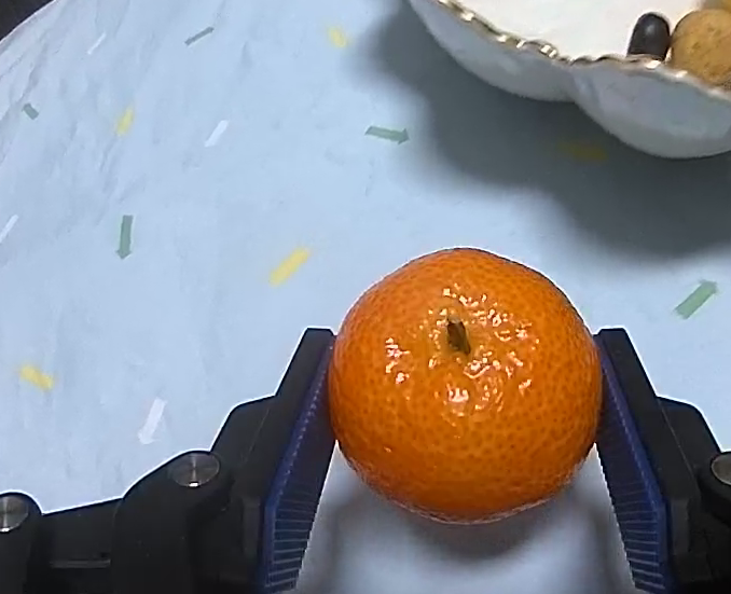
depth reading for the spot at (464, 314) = 99 mm
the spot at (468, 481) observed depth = 94 mm
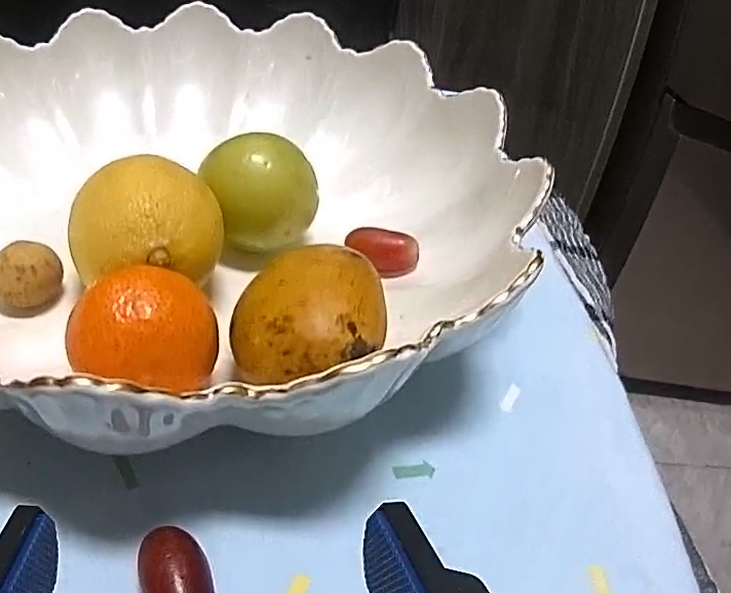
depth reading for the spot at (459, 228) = 251 mm
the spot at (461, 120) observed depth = 277 mm
